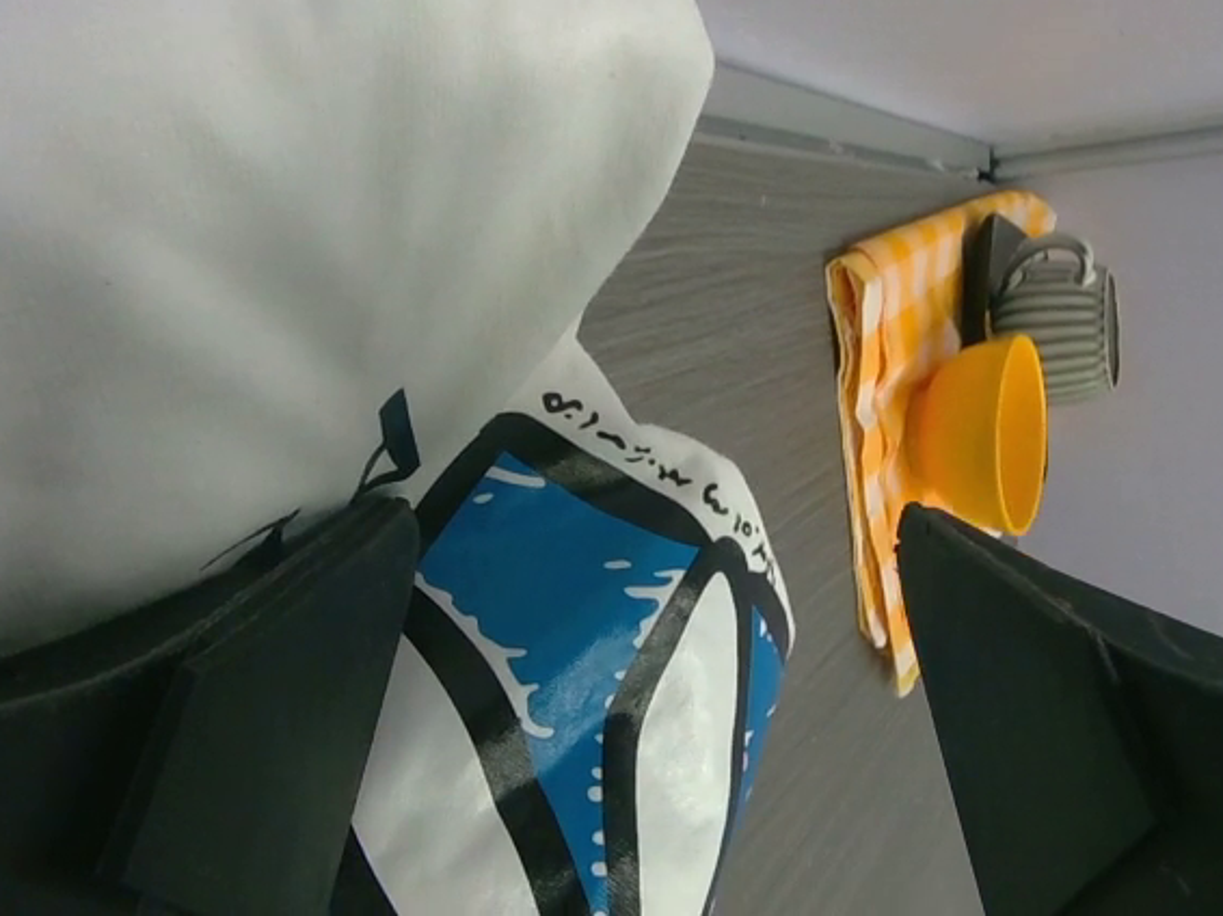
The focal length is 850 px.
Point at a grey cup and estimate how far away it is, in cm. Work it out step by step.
Location: (1049, 299)
Opposite edges: (1054, 234), (1054, 402)
Span in pixels = 402 − 234 = 168 px
Real span ≈ 11.3 cm
Depth = focal length × real span ÷ span in pixels = 850 × 11.3 ÷ 168 = 57.2 cm
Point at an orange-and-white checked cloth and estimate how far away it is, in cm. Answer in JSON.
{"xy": [895, 284], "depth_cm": 42.3}
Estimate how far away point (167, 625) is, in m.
0.084
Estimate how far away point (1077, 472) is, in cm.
74.8
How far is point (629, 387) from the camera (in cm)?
27.2
